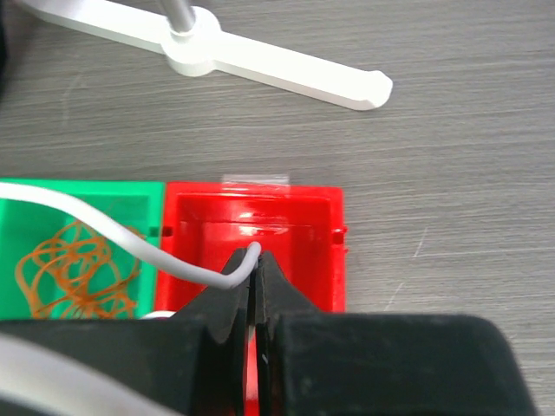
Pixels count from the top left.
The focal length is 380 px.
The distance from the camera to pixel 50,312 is 288mm.
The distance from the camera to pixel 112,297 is 292mm.
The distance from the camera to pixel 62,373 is 30mm.
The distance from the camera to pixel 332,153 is 342mm.
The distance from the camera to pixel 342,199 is 252mm.
